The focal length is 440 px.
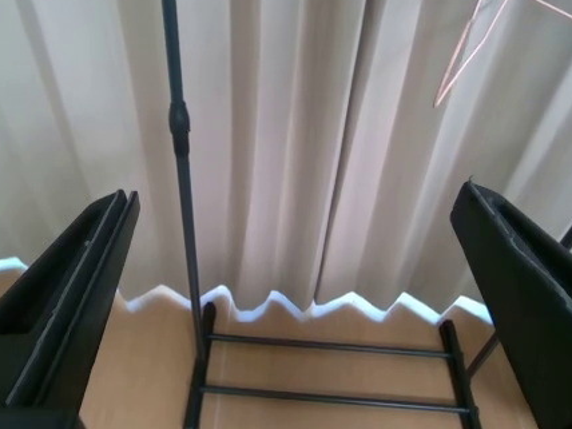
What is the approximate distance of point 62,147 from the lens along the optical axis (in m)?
1.071

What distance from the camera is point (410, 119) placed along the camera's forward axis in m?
1.005

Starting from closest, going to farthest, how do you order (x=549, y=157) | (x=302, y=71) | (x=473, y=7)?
(x=473, y=7) < (x=302, y=71) < (x=549, y=157)

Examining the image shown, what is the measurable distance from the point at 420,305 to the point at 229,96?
97.1 cm

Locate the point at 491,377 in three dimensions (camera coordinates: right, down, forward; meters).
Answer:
(0.612, 0.487, 1.335)

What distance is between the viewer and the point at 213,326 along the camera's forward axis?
4.558 feet

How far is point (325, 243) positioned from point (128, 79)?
650 mm

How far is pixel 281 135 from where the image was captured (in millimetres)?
1032

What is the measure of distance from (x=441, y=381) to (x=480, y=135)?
2.379 feet

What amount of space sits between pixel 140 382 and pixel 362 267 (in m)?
0.746

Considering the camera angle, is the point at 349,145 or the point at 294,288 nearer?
the point at 349,145

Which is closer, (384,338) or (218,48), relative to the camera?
(218,48)

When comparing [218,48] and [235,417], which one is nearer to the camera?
[218,48]

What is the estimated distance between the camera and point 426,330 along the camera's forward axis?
1.442m

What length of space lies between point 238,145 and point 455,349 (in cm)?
91.7

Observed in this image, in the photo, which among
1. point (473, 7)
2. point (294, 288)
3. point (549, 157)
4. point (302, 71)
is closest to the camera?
point (473, 7)

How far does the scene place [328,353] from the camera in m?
1.352

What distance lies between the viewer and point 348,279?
1.409m

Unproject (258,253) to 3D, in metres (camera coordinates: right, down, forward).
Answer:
(-0.079, 0.110, 1.268)

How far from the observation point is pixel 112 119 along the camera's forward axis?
0.992m

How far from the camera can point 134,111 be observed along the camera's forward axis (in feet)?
3.238

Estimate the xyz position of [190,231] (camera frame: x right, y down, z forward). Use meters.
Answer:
(-0.194, 0.034, 0.884)

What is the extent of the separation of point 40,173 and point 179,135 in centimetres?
64.5
